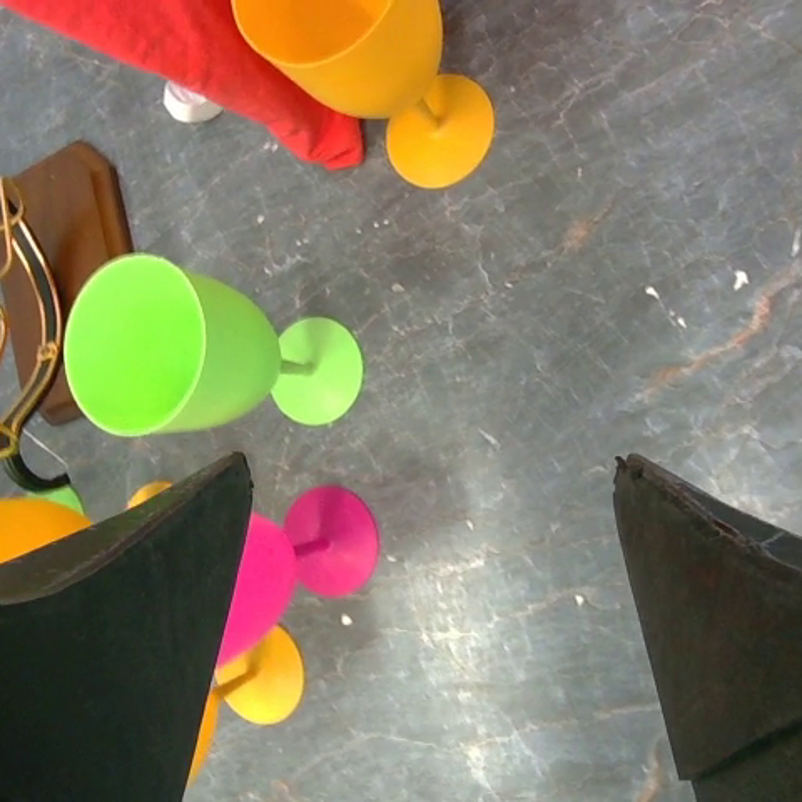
The left-right offset of the round pink disc at <331, 513> with respect to the end effector is 6.9 centimeters to the left.
Looking down the gripper's axis, the fingertips are behind the red cloth at <191, 42> by 24.7 centimeters.
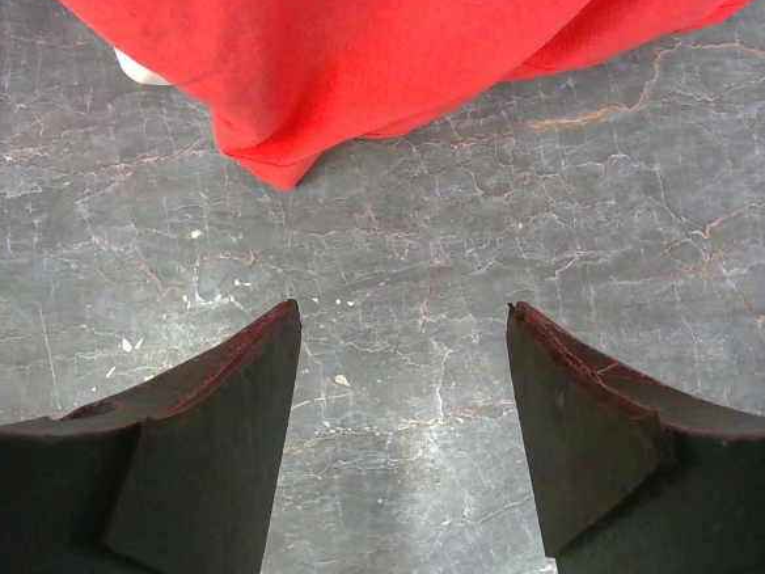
The left-right offset of the red cloth at <311, 46> with respect to the end effector is 3.5 centimeters to the left.
Looking down the gripper's axis, the fingertips are behind the red cloth at <311, 46> by 10.3 centimeters.
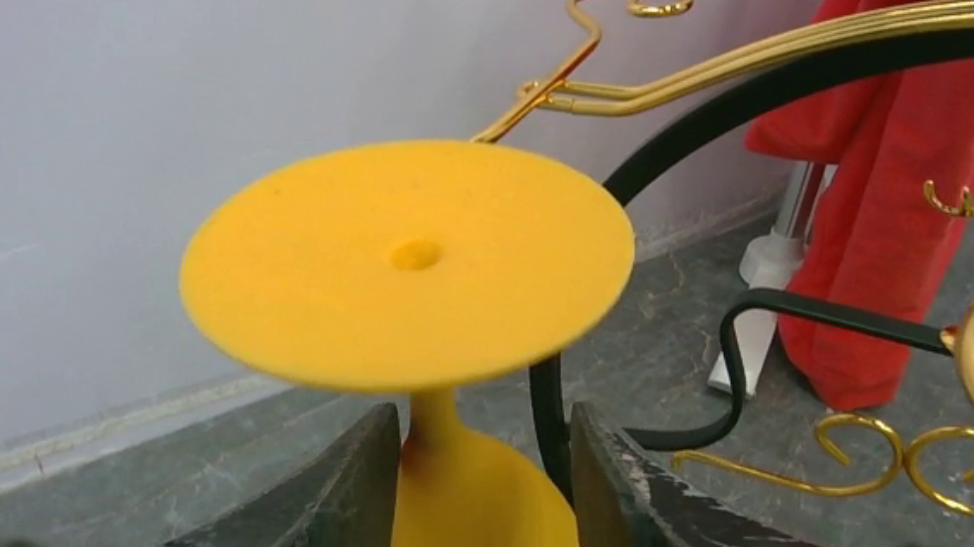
The left-right offset of the red cloth at <904, 129> with respect to the end effector is 22.2 centimeters to the right.
Looking down the gripper's axis, the fingertips are behind the red cloth at <904, 129> by 22.5 centimeters.
